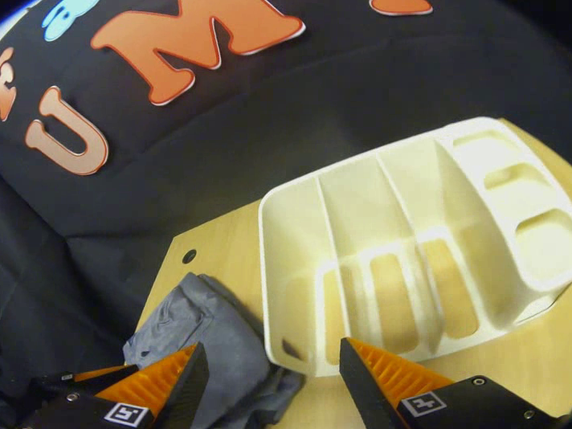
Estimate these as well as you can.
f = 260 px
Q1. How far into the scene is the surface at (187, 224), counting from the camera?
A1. 79.4 centimetres

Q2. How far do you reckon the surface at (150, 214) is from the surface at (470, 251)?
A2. 84.3 centimetres

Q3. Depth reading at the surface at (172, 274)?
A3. 67.8 centimetres

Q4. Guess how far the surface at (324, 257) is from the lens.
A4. 41.8 centimetres

